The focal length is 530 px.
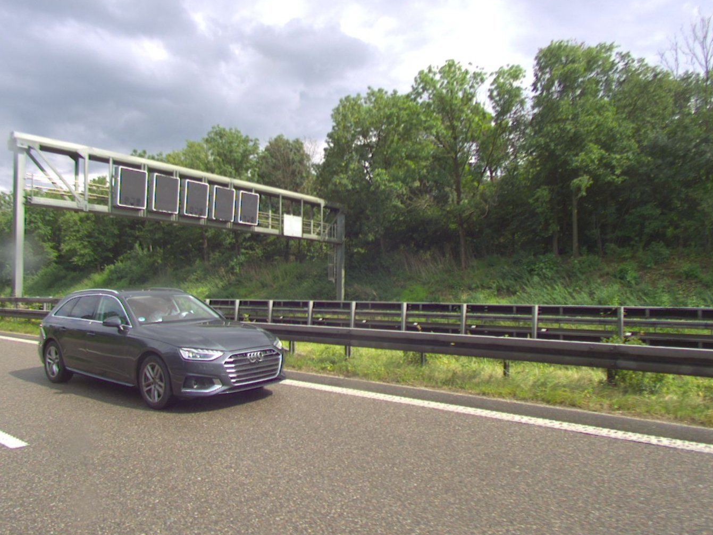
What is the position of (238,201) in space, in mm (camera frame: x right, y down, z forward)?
(-6848, -3726, 30274)

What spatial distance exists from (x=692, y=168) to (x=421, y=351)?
101ft

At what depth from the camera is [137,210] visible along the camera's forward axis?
2494 centimetres

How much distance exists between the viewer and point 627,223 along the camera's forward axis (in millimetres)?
35722

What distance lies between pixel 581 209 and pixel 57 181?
32.5 m

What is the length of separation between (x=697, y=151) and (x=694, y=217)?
12.6 feet

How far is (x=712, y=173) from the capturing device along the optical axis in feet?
120

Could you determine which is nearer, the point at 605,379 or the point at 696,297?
the point at 605,379

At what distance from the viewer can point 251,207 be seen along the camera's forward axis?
3103cm

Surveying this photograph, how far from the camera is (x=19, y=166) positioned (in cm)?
2132

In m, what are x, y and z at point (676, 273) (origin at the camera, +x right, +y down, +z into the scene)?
(17.48, 0.33, 31.03)

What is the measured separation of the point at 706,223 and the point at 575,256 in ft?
23.3

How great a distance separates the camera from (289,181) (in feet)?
186

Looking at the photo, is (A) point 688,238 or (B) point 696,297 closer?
(B) point 696,297

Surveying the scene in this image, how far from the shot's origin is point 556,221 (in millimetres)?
37292

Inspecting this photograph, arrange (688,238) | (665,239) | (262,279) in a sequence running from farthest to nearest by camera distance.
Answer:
(262,279) → (665,239) → (688,238)

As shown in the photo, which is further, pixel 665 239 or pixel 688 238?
pixel 665 239

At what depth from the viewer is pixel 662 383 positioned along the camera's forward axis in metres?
6.86

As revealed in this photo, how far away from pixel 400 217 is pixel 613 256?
48.0 feet

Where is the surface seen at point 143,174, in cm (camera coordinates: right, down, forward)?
(-1039, -441, 2513)

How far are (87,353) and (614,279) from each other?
1202 inches

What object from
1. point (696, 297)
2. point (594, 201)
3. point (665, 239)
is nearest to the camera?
point (696, 297)

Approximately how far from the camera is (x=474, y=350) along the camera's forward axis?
25.4 feet
